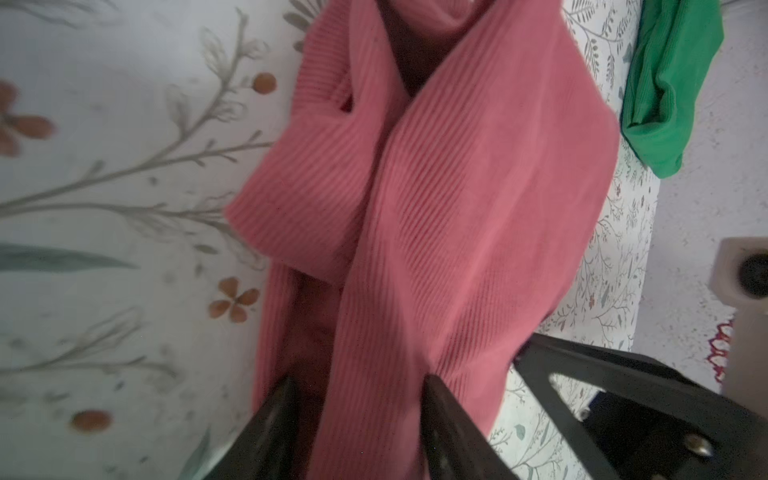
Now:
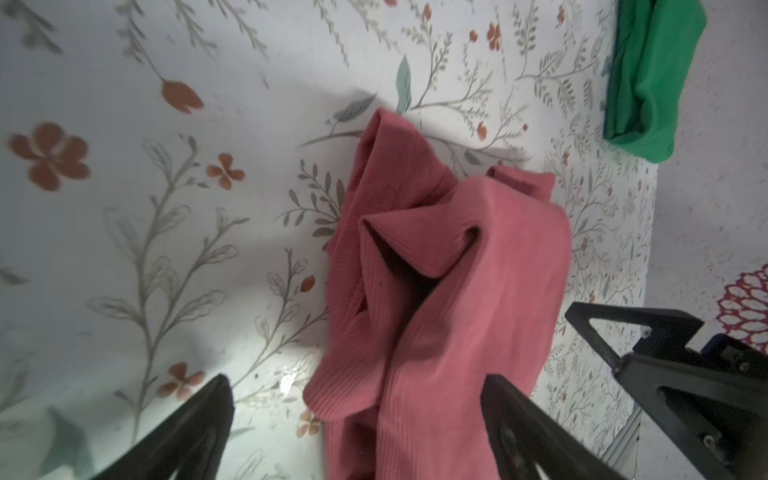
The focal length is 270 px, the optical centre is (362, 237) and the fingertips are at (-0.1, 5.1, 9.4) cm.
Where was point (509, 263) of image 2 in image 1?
[550, 131]
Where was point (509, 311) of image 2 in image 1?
[539, 203]
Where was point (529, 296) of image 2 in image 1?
[565, 196]
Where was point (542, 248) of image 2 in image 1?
[589, 135]
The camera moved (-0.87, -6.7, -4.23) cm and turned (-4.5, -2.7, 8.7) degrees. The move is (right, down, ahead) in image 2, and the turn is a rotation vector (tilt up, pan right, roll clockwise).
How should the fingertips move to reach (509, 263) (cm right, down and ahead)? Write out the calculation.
Match in image 1: (550, 131)
Lens distortion: small
With the camera's turn undone = (550, 131) rotated by (4.5, 2.7, -8.7) degrees = (556, 71)
Shift in y = 71 - 263 = -192 px
Pixels from centre = 71 - 237 = -166 px
Depth = (focal length * move down - pixels from centre * move ahead) / shift = (270 * (-6.7) - (-166) * (-4.23)) / (-192) = (-1809 - 702.18) / (-192) = -2511.18 / (-192) = 13.1 cm
Right of the camera = (x - centre x) * depth / focal length = (509 - 362) * 13.1 / 270 = 7.1 cm
Down from the camera = (y - centre y) * depth / focal length = (263 - 237) * 13.1 / 270 = 1.3 cm
From the fingertips = (right, down, depth) - fingertips = (7.1, 1.3, 13.1) - (-0.1, 5.1, 9.4) = (7.2, -3.8, 3.7) cm
Would the fingertips close on that exact spot? no
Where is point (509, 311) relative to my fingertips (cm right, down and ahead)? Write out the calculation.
Match in image 1: (539, 203)
Lens distortion: small
With the camera's turn undone = (539, 203) rotated by (4.5, 2.7, -8.7) degrees = (552, 151)
Shift in y = 151 - 311 = -160 px
Pixels from centre = 151 - 237 = -86 px
Depth = (focal length * move down - pixels from centre * move ahead) / shift = (270 * (-6.7) - (-86) * (-4.23)) / (-160) = (-1809 - 363.78) / (-160) = -2172.78 / (-160) = 13.6 cm
Right of the camera ≈ 7.5 cm
Down from the camera ≈ 3.5 cm
From the fingertips = (right, down, depth) - fingertips = (7.5, 3.5, 13.6) - (-0.1, 5.1, 9.4) = (7.6, -1.6, 4.2) cm
Would the fingertips close on that exact spot? no
